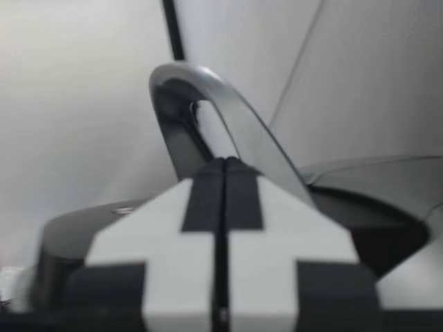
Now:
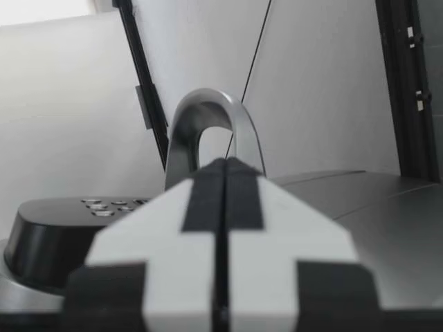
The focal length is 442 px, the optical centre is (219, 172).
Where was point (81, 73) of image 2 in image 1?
[108, 47]
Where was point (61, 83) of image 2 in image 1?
[86, 56]
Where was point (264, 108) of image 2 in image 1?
[313, 84]
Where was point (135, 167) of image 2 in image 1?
[160, 147]
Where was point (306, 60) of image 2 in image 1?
[371, 28]
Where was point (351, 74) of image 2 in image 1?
[428, 42]
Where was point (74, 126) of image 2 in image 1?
[98, 102]
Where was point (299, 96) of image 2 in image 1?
[358, 70]
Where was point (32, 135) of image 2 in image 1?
[55, 110]
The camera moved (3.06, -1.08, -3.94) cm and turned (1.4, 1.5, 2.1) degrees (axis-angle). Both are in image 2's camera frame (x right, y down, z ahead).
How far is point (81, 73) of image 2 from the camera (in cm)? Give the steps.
In image 1: (108, 47)
Lens distortion: small
Corrected for the turn = (108, 47) rotated by (-1.4, -1.5, -2.1) degrees = (92, 62)
Parallax in x = 92 - 81 = 11 px
Pixels from centre = 92 - 219 = -127 px
Depth = (focal length · move right - pixels from centre · move ahead) / parallax = (442 · 3.06 - (-127) · (-3.94)) / 11 = (1352.52 - 500.38) / 11 = 852.14 / 11 = 77.5 cm
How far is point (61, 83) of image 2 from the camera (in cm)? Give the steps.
In image 1: (86, 56)
Lens distortion: small
Corrected for the turn = (86, 56) rotated by (-1.4, -1.5, -2.1) degrees = (70, 72)
Parallax in y = 72 - 83 = -11 px
Pixels from centre = 72 - 172 = -100 px
Depth = (focal length · move down - pixels from centre · move ahead) / parallax = (442 · (-1.08) - (-100) · (-3.94)) / (-11) = (-477.36 - 394) / (-11) = -871.36 / (-11) = 79.2 cm
